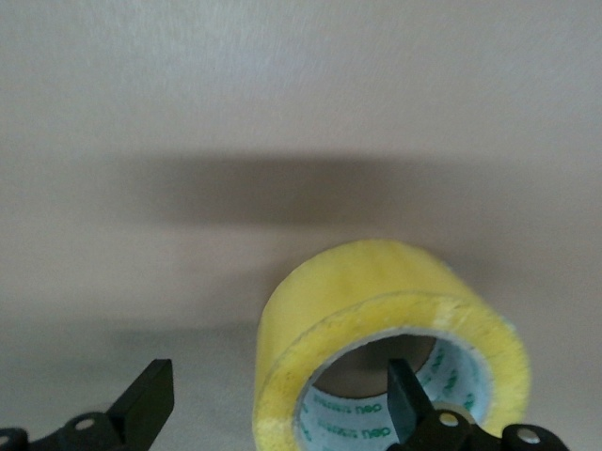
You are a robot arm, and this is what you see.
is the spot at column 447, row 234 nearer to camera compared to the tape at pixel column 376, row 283 no
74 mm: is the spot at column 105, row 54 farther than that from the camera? yes
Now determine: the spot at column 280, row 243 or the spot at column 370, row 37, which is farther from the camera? the spot at column 280, row 243
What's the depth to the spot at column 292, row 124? 139 mm
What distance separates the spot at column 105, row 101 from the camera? 132 mm
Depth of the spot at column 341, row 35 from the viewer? 130 mm
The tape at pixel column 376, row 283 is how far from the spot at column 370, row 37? 88 mm
